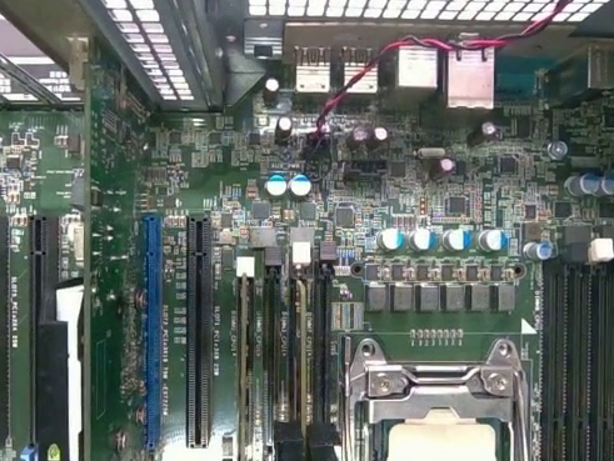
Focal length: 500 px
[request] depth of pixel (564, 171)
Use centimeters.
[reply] It's roughly 21.2 cm from the lens.
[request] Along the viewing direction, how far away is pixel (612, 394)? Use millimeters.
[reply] That's 208 mm.
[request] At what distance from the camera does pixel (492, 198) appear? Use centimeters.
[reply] Its depth is about 20.8 cm.
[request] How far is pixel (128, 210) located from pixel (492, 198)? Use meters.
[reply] It's about 0.143 m.
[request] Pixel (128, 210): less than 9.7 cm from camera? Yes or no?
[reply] No
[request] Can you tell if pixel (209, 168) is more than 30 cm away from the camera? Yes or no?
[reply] No
